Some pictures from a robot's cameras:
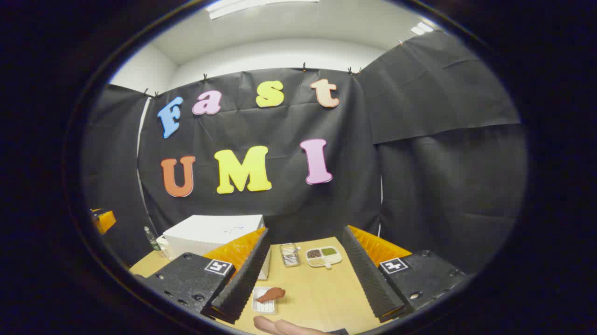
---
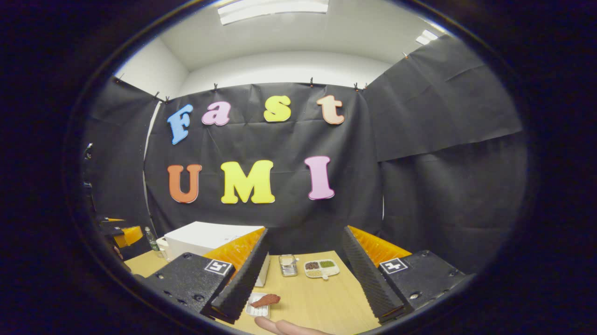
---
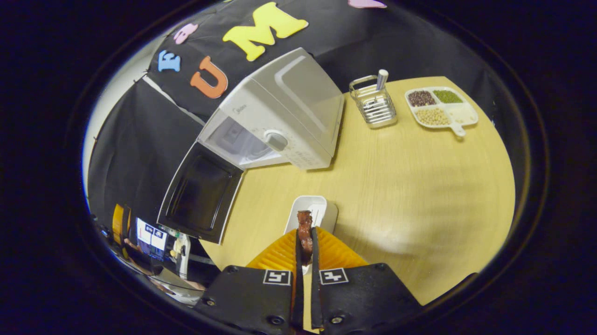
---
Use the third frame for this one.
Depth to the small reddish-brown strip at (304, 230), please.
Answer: 0.132 m
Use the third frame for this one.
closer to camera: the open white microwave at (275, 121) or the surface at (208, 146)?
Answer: The open white microwave at (275, 121)
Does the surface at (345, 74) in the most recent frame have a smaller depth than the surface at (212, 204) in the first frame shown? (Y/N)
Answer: Y
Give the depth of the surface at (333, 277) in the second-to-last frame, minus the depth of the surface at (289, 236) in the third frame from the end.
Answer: -0.404 m
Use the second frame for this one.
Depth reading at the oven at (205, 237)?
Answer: 0.489 m
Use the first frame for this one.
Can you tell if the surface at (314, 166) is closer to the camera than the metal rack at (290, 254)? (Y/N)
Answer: N
